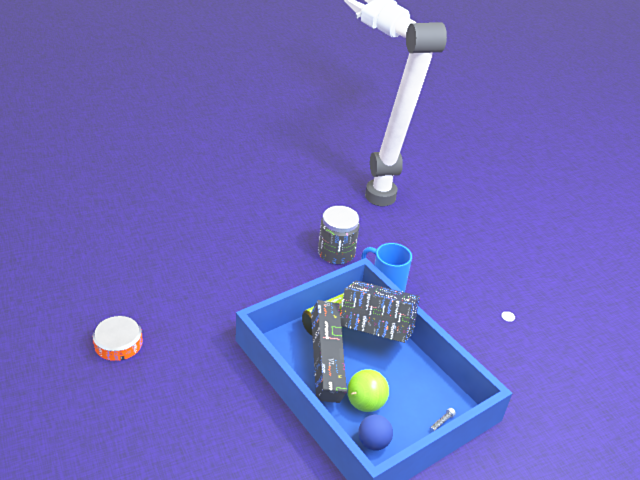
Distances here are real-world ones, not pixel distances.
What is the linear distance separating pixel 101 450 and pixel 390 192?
2.880 feet

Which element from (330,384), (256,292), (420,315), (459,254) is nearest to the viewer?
(330,384)

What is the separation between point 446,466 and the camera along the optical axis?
3.954 ft

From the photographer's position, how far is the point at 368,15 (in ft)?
5.887

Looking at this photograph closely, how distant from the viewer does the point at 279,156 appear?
187.5 centimetres

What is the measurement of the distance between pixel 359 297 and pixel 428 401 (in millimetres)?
219

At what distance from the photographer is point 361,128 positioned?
2015 millimetres

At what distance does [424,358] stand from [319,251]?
339 millimetres

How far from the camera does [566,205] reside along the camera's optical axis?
5.938 ft

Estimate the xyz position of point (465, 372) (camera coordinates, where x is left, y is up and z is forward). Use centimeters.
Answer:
(-25.7, -23.4, 130.5)

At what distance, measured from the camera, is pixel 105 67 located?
2.166m

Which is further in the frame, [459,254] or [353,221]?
[459,254]

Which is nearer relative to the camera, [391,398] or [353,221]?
[391,398]

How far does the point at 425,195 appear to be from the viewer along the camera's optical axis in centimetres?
179.4

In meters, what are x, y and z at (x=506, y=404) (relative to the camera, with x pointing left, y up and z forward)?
(-0.316, -0.279, 1.252)

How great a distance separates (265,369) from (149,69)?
1210 millimetres

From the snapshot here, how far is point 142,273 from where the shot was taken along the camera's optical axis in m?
1.500
